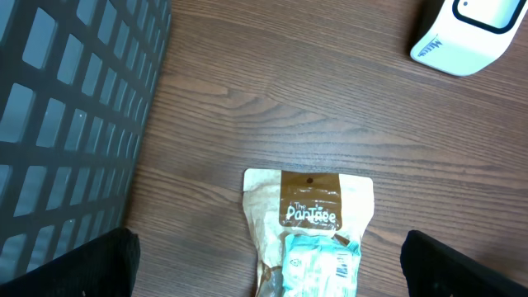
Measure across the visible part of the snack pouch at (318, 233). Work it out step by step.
Real span ≈ 12.9 cm
Edges: (250, 233), (363, 233)
Span in pixels = 363 − 250 = 113 px
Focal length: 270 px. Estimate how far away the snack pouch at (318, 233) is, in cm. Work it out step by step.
Depth = focal length × real span / span in pixels = 270 × 12.9 / 113 = 30.8 cm
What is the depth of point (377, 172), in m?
0.342
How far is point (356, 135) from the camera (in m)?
0.346
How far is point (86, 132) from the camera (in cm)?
17.8
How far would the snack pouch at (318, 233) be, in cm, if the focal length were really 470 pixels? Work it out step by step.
Depth = focal length × real span / span in pixels = 470 × 12.9 / 113 = 53.7 cm
